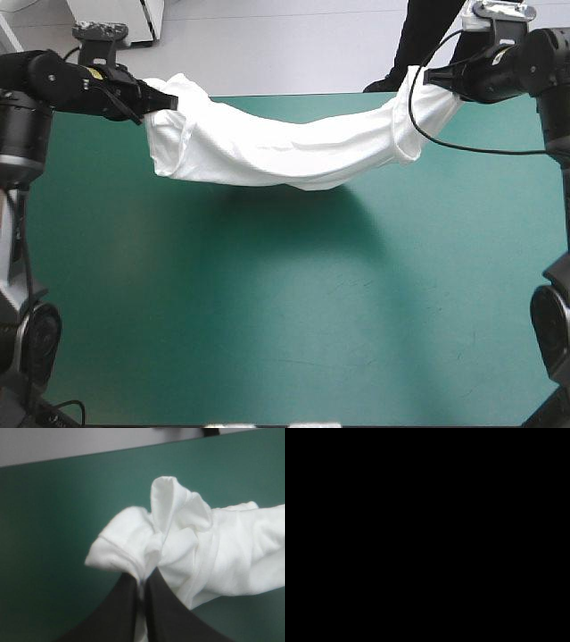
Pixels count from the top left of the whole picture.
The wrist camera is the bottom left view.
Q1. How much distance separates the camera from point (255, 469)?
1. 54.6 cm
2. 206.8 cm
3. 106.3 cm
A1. 1

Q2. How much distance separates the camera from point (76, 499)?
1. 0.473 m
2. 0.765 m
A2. 1

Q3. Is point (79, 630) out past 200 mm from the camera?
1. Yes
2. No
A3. 2

